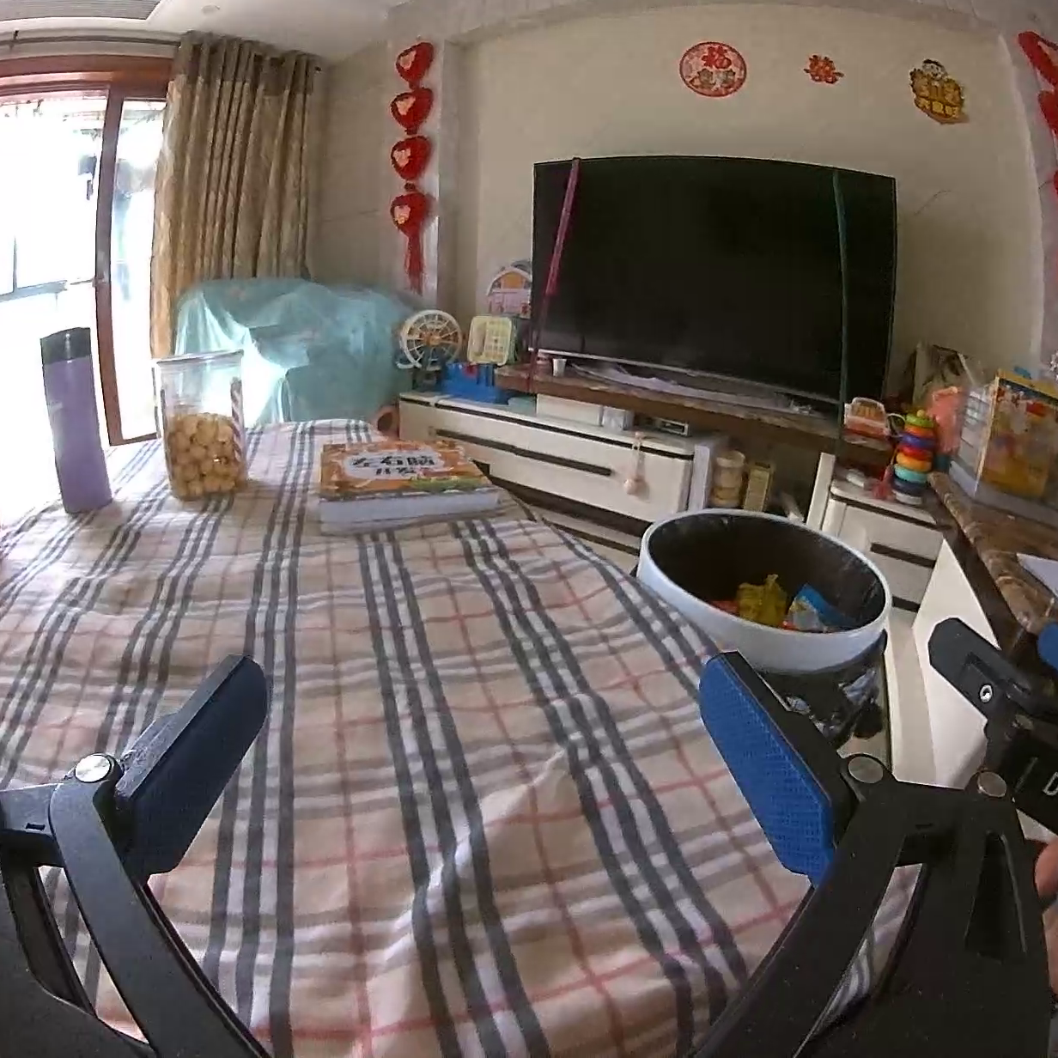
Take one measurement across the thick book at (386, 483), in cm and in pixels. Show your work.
Physical size ≈ 15.7 cm
Opposite edges: (319, 489), (484, 476)
Size in pixels = √((484 − 319)² + (489 − 476)²) = 166 px
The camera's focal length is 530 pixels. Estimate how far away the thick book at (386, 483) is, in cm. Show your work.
Depth = focal length × physical size / size in pixels = 530 × 15.7 / 166 = 50.1 cm
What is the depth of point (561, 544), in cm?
40.6
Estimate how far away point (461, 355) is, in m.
2.050
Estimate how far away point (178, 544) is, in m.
0.406
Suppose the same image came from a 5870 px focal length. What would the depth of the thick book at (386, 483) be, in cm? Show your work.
Depth = focal length × physical size / size in pixels = 5870 × 15.7 / 166 = 555.2 cm
